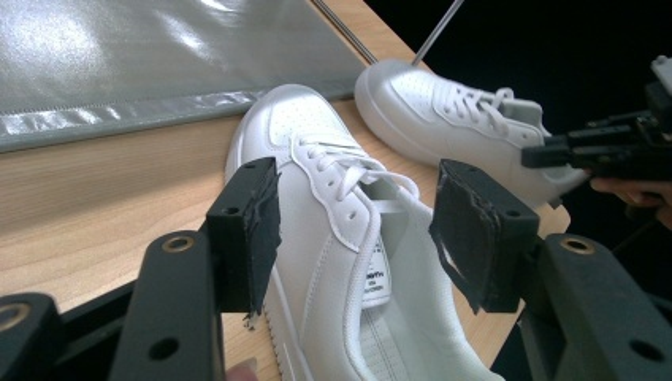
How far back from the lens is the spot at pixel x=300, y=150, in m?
About 0.224 m.
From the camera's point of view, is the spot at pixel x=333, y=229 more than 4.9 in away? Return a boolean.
true
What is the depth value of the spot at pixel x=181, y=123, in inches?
Its depth is about 10.9 in.
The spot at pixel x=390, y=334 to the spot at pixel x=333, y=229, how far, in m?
Roughly 0.096 m in a straight line.
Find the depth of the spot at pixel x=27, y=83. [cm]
Looks like 23.3 cm.
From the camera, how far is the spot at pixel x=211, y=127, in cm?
Close to 29.1 cm.
